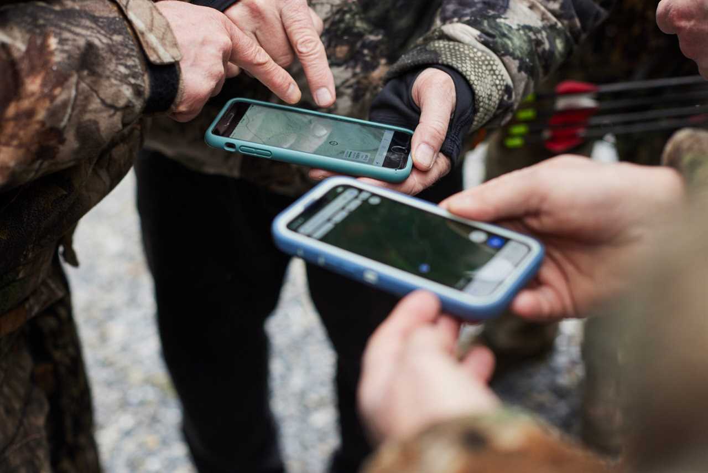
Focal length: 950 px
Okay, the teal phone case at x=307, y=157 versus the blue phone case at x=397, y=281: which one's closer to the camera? I'd say the blue phone case.
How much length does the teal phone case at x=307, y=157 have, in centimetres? 13.7cm.
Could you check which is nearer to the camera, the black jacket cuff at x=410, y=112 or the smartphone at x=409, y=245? The smartphone.
